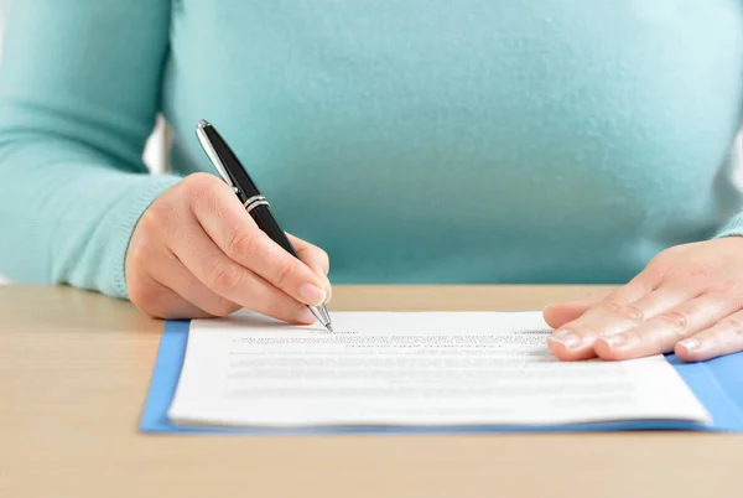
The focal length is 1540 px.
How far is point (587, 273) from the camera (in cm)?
87.4
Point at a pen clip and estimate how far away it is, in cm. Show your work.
Position in the image: (213, 152)
Endpoints: (198, 122), (235, 192)
Span in pixels = √((235 − 198)² + (192 − 122)²) = 79 px
Real span ≈ 3.6 cm
Depth = focal length × real span / span in pixels = 1540 × 3.6 / 79 = 70.2 cm
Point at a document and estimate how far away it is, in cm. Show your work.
Position in the image: (410, 374)
Endpoints: (183, 367), (692, 393)
Span in pixels = √((692 − 183)² + (393 − 367)²) = 510 px
Real span ≈ 19.9 cm
Depth = focal length × real span / span in pixels = 1540 × 19.9 / 510 = 60.1 cm
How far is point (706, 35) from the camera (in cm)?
85.0
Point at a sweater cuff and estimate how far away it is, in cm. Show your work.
Position in the image: (128, 231)
Endpoints: (104, 292), (155, 176)
Span in pixels = √((155 − 104)² + (292 − 176)²) = 127 px
Real span ≈ 6.1 cm
Depth = focal length × real span / span in pixels = 1540 × 6.1 / 127 = 74.0 cm
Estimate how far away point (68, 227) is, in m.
0.78
